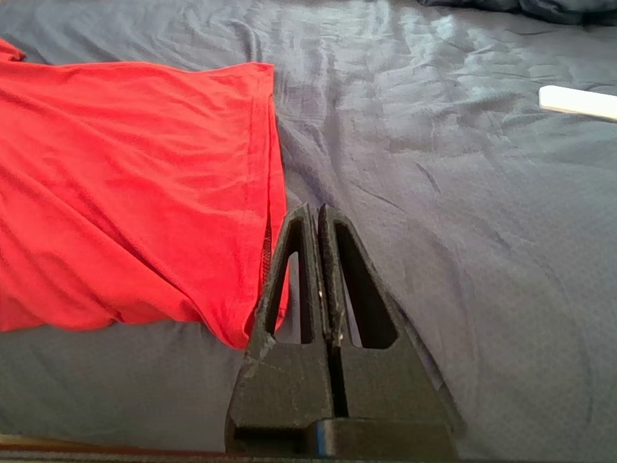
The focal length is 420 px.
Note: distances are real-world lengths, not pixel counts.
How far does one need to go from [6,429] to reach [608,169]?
72.4 cm

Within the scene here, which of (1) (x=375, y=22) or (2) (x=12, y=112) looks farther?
(1) (x=375, y=22)

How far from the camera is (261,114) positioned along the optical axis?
0.431 m

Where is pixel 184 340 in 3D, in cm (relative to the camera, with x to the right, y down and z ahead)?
(-11.0, 9.6, 36.0)

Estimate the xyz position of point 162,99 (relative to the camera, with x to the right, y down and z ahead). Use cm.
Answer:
(-16.7, -15.0, 46.0)

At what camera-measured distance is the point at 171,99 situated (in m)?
0.459

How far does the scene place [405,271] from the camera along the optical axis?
0.315 meters

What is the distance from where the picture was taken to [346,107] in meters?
0.485

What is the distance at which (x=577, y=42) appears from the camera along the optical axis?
0.650 m

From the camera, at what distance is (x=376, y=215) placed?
1.129 ft

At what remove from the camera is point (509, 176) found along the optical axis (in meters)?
0.395

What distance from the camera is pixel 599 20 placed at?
28.74 inches

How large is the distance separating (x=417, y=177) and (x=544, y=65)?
353mm

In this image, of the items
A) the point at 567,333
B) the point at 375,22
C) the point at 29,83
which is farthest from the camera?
the point at 375,22

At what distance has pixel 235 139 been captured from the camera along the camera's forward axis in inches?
15.96

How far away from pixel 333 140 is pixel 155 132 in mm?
181

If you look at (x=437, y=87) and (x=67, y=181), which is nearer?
(x=67, y=181)

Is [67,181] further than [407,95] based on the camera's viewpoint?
No

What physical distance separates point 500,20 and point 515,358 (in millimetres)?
630

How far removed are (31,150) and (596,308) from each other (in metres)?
0.515

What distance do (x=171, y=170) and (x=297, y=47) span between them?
0.338 meters

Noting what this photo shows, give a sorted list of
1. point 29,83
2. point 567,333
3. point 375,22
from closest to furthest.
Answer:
point 567,333
point 29,83
point 375,22

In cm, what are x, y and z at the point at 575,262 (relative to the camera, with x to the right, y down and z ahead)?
(21.5, 2.5, 34.9)
